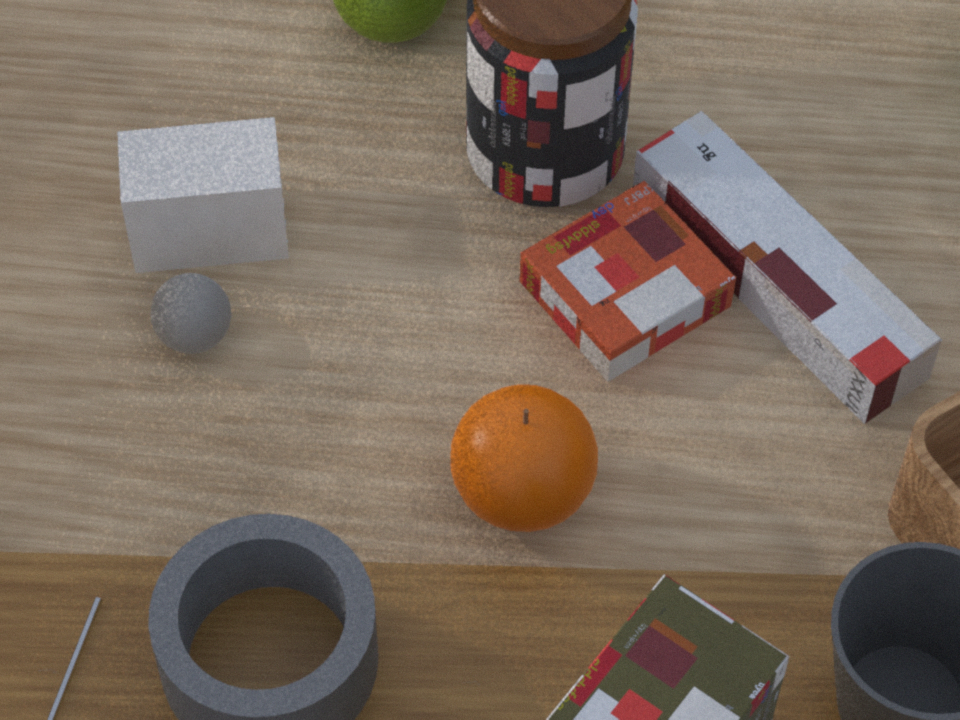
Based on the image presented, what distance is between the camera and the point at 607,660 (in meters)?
0.904

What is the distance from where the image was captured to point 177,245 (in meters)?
1.178

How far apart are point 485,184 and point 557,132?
74mm

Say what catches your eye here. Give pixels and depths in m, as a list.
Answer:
- box (791,269): 1.151 m

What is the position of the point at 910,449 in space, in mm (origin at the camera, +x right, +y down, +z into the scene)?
(200, 42, 1060)

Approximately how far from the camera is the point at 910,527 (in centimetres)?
109.1

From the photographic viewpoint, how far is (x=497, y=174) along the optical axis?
3.943 feet

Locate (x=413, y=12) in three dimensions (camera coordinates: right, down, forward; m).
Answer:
(-0.036, -0.189, 1.242)

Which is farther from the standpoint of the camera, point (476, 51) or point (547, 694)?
point (476, 51)

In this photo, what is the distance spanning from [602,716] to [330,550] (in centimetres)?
20.3

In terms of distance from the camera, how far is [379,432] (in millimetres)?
1141

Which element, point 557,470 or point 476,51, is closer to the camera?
point 557,470

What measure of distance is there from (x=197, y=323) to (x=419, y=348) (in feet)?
0.377

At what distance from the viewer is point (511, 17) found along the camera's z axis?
3.654 ft

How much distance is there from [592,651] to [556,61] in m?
0.287

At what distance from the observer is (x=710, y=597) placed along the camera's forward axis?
1.090 meters

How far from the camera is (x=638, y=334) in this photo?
114.0cm
